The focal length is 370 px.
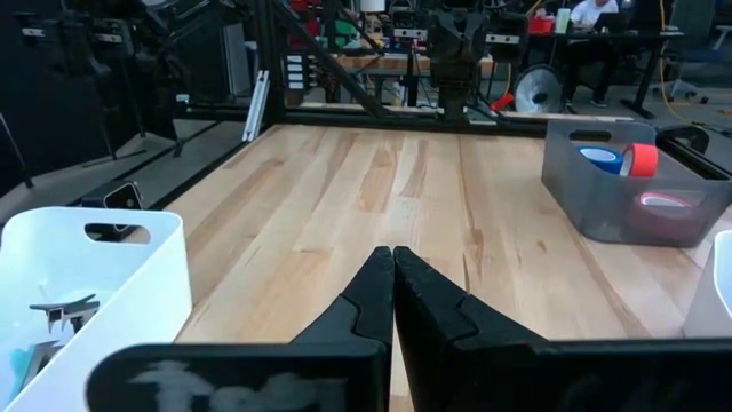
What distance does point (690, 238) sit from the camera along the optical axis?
38.2cm

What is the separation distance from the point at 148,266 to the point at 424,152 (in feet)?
1.555

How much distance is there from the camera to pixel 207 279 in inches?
13.64

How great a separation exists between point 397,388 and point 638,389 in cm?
23.0

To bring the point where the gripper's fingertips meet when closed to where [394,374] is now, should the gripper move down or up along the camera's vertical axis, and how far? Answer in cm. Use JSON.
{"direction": "down", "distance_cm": 9.6}

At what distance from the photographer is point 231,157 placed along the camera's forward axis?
61.6cm

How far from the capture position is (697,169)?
1.816 ft

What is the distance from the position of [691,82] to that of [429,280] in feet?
13.974

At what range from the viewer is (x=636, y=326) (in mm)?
294

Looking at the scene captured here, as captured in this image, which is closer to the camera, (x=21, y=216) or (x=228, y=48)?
(x=21, y=216)

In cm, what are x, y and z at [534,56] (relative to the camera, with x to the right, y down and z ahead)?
(150.1, -130.8, 324.4)

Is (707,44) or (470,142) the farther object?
(707,44)

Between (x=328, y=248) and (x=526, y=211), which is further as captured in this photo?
(x=526, y=211)

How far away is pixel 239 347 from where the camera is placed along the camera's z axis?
0.036 m

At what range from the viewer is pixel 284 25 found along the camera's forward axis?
0.716 meters

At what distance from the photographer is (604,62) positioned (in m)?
3.143

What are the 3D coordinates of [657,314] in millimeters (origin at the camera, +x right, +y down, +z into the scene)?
(243, 89, 305)

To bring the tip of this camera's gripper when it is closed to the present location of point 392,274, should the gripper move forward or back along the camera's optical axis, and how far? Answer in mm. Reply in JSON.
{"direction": "back", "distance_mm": 23}

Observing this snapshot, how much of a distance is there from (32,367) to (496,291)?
35.3cm

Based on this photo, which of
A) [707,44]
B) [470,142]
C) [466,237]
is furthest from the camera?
[707,44]

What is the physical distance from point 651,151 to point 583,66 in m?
3.346

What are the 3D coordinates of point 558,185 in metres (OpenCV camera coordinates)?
(0.248, -0.026, 0.472)

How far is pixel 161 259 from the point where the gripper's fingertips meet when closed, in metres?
0.221

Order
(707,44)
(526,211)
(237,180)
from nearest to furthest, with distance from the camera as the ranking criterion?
(526,211)
(237,180)
(707,44)

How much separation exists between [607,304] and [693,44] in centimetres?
394.6

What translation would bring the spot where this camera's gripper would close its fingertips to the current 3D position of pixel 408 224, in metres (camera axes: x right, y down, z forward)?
(0.041, 0.003, 0.319)

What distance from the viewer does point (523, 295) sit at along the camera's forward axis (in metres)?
0.326
